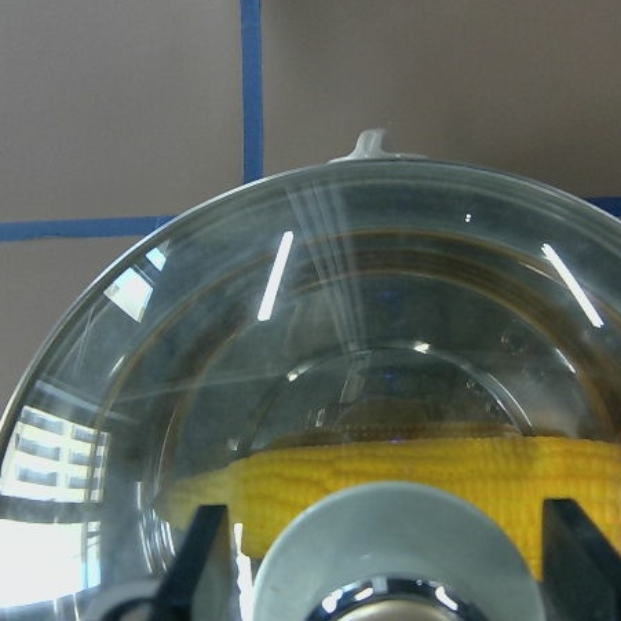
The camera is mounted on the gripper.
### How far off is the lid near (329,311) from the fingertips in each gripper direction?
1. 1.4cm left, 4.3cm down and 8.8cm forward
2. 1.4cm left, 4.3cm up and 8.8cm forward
2

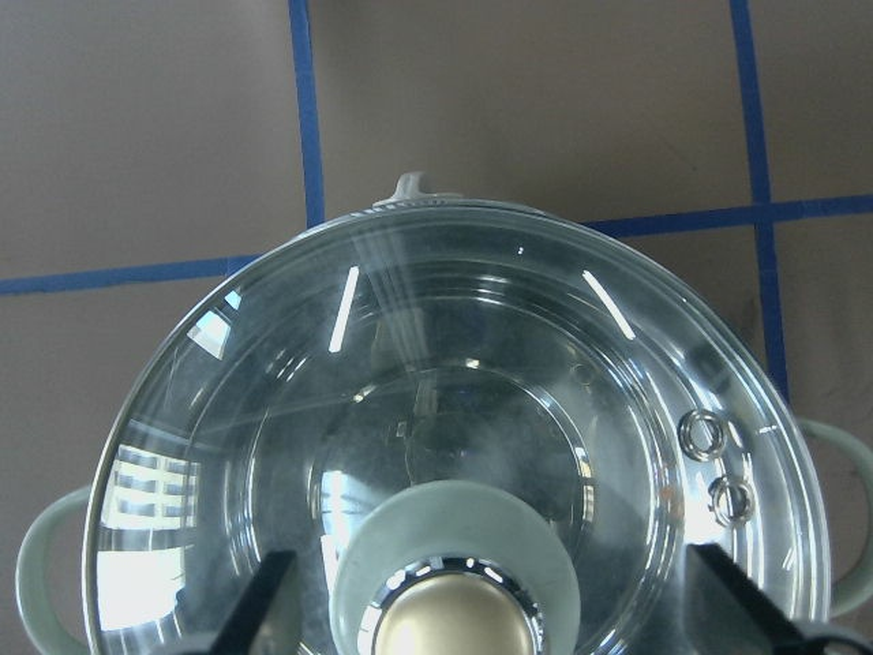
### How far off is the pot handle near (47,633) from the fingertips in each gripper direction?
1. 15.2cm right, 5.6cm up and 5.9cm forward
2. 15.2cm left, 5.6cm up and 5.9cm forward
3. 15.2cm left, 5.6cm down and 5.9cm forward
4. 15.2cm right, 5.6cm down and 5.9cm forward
3

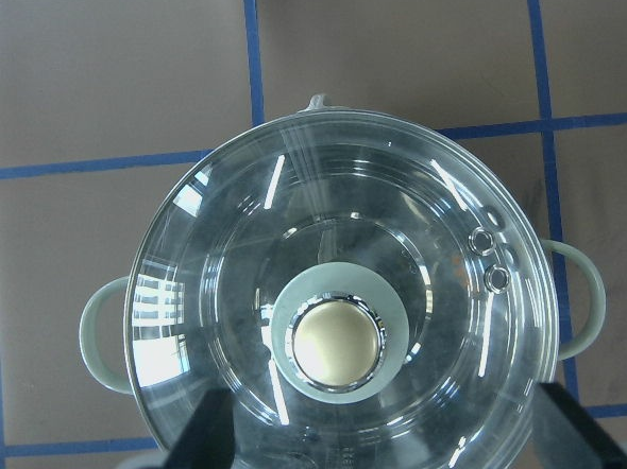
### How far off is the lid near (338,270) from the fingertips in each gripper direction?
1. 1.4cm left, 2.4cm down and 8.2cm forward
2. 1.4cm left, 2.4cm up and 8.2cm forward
2

